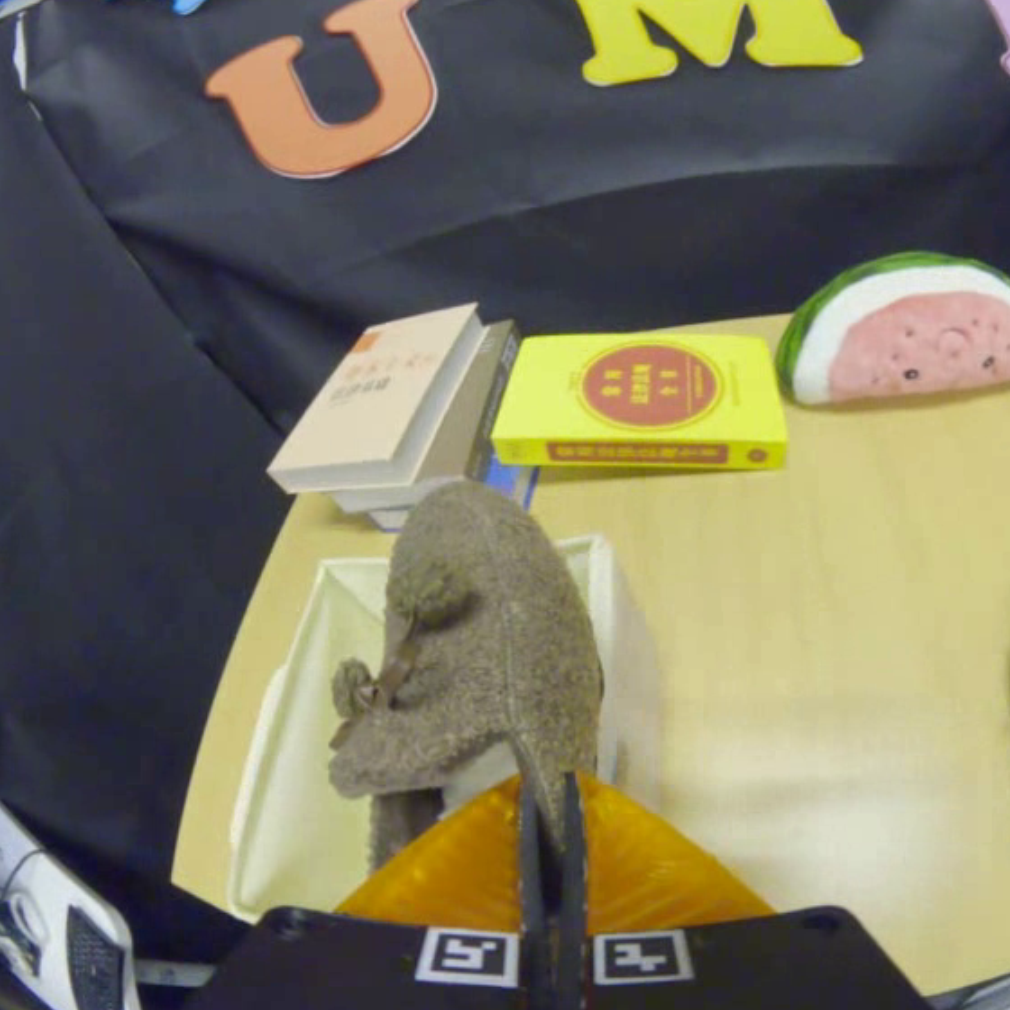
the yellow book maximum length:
26.8 cm
